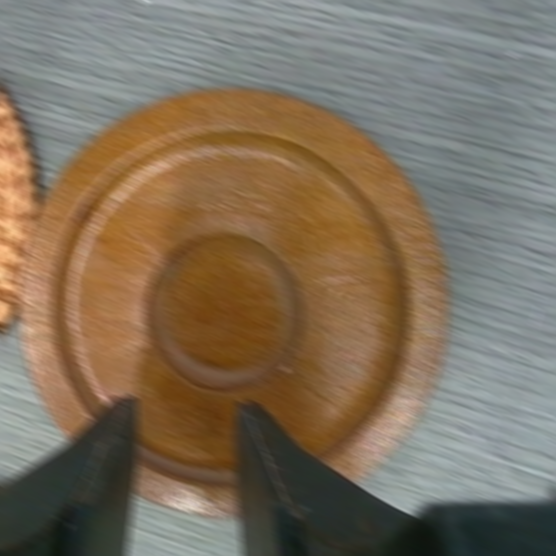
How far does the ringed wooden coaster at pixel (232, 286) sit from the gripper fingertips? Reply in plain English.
0.035 m.

